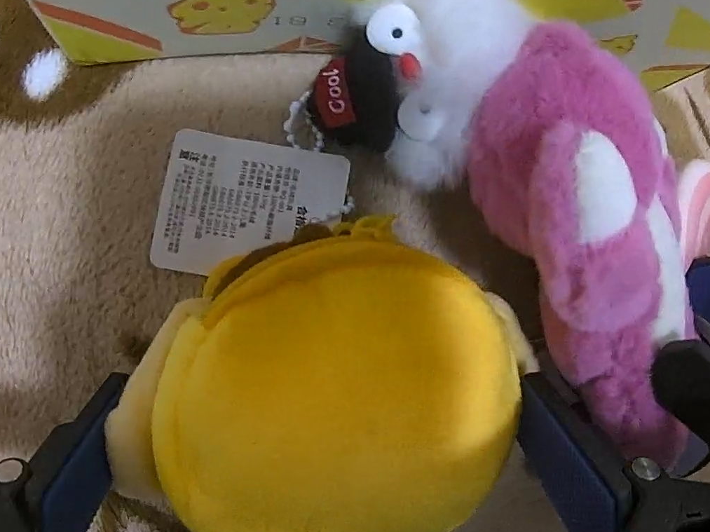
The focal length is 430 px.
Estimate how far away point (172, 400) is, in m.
0.075
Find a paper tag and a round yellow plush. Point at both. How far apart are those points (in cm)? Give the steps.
Paper tag: pixel (233, 198), depth: about 11.8 cm
Round yellow plush: pixel (334, 413), depth: about 7.5 cm
Offset across the image: about 5.2 cm
Depth offset = 11.8 - 7.5 = 4.3 cm
Total distance = sqrt(offset across the image^2 + depth offset^2) = sqrt(5.2^2 + 4.3^2) = 6.7 cm
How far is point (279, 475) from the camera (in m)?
0.072
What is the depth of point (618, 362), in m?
0.071
